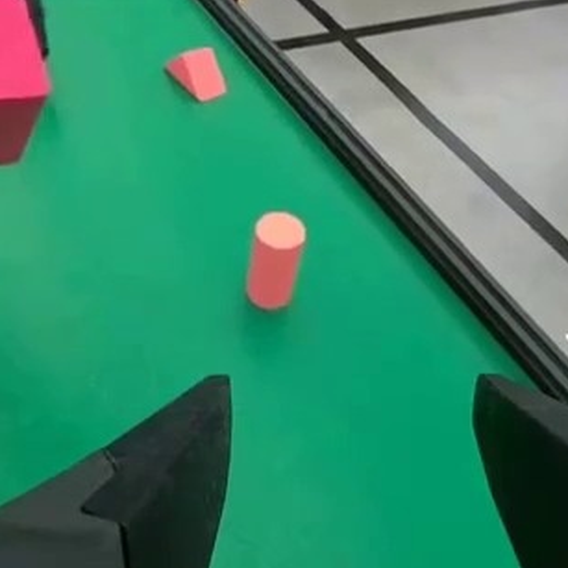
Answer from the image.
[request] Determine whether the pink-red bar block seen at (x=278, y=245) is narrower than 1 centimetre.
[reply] No.
